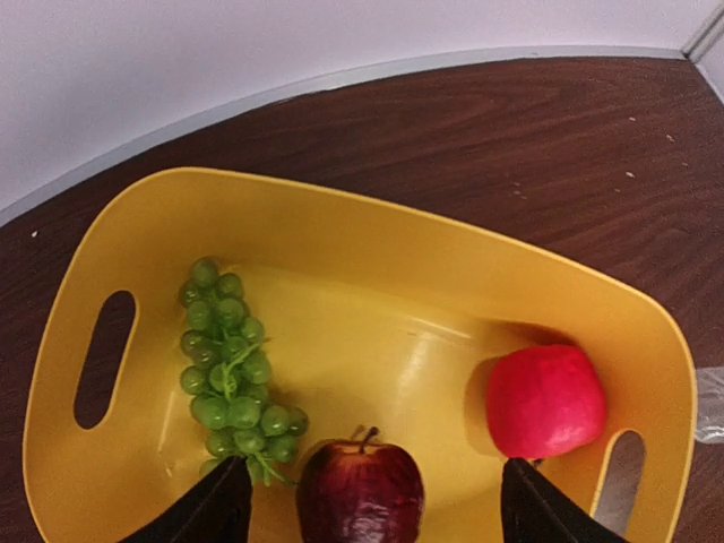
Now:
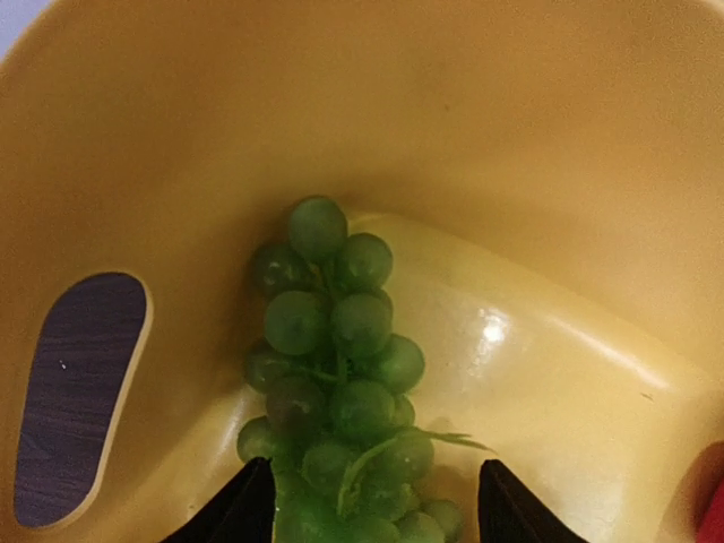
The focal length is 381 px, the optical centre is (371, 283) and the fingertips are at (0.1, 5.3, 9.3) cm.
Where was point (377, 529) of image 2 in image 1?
[249, 404]
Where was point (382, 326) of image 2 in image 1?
[238, 312]
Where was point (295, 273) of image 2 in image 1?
[198, 294]
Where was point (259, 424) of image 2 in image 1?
[189, 369]
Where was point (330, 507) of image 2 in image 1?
[223, 397]
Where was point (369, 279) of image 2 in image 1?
[231, 292]
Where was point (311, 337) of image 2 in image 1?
[206, 321]
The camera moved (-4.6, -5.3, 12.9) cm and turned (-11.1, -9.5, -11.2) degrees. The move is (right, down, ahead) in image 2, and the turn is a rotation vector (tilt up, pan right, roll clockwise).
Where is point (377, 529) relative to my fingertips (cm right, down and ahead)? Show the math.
In image 1: (249, 404)
Lens distortion: too large to triangulate
Depth ≈ 9.2 cm
Right of the camera ≈ 0.2 cm
Down from the camera ≈ 6.9 cm
Offset = (right, down, depth) − fingertips = (0.2, 6.9, 9.2) − (0.1, 5.3, 9.3) = (0.1, 1.6, -0.1) cm
Would closing now pinch that exact spot? maybe
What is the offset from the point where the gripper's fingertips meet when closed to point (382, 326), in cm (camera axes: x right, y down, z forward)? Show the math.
In image 1: (238, 312)
Lens distortion: small
Without the rotation = (238, 312) rotated by (11.1, 9.5, 11.2) degrees = (309, 219)
Shift in y = 219 − 326 = -107 px
Pixels from centre = 219 − 283 = -64 px
Depth = (focal length × move down − pixels from centre × move ahead) ÷ shift = (381 × (-5.3) − (-64) × 12.9) ÷ (-107) = (-2019.3 − (-825.6)) ÷ (-107) = -1193.7 ÷ (-107) = 11.2 cm
Right of the camera = (x − centre x) × depth ÷ focal length = (382 − 371) × 11.2 ÷ 381 = 0.3 cm
Down from the camera = (y − centre y) × depth ÷ focal length = (326 − 283) × 11.2 ÷ 381 = 1.3 cm
Offset = (right, down, depth) − fingertips = (0.3, 1.3, 11.2) − (0.1, 5.3, 9.3) = (0.2, -4.0, 1.9) cm
Would closing now pinch that exact spot? no
